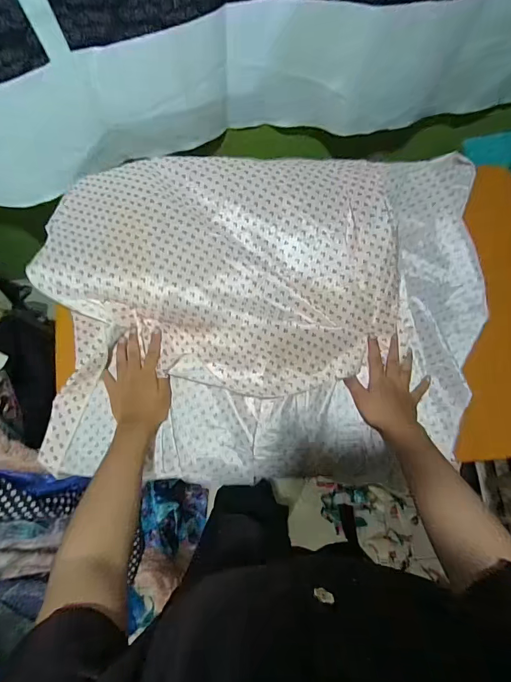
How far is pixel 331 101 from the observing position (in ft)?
2.243

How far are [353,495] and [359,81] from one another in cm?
113.9

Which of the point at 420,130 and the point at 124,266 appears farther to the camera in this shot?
the point at 420,130

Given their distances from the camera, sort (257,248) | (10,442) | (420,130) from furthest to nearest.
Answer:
(420,130), (10,442), (257,248)

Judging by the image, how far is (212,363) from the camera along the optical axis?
0.570 meters

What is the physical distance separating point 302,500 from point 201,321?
0.931m

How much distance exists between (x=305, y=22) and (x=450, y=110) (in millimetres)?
350

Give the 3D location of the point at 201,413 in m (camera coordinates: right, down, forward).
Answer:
(-0.085, 0.113, 0.571)

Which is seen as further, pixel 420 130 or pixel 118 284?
pixel 420 130

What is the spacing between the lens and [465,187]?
2.096ft

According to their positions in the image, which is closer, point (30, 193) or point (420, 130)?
point (30, 193)

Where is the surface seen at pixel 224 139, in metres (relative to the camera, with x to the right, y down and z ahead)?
(-0.066, -0.400, 0.781)

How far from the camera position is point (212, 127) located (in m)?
0.716

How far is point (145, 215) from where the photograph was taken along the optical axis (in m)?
0.555

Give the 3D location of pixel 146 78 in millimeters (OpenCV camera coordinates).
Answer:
(-171, -401, 599)

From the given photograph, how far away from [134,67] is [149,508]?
1.096m

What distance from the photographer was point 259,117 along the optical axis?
0.724 m

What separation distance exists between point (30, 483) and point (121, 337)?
0.380m

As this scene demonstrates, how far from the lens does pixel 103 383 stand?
561 mm

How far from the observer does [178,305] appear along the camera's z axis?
1.701ft

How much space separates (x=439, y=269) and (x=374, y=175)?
18.0cm

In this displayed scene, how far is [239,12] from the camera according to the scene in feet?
1.790

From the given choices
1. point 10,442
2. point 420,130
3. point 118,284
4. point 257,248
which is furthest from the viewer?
point 420,130
